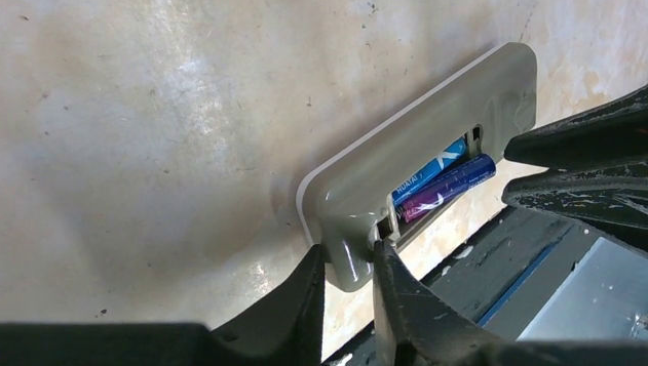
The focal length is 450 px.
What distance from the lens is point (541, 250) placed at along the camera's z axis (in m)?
0.308

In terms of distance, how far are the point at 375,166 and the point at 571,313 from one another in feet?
1.166

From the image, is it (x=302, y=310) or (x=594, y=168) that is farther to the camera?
(x=594, y=168)

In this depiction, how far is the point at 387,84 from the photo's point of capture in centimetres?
16.3

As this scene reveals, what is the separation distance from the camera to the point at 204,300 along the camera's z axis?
0.452 feet

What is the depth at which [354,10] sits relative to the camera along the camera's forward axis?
14.4cm

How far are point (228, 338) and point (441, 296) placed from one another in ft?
0.588

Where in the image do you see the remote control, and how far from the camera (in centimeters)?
[383, 159], 14.5 centimeters

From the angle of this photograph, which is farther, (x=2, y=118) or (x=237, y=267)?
(x=237, y=267)

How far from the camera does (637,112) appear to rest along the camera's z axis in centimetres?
13.4

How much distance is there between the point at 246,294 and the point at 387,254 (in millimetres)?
50

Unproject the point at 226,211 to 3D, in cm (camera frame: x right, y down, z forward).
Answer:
(-2.9, 0.9, 13.4)

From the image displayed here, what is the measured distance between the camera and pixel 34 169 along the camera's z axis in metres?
0.100

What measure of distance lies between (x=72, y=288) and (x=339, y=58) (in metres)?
0.100

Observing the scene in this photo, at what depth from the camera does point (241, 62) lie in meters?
0.124

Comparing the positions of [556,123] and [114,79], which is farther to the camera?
[556,123]

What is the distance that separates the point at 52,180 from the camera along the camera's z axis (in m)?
0.102

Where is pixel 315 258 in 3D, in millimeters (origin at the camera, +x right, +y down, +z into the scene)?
(-2, 22, 127)
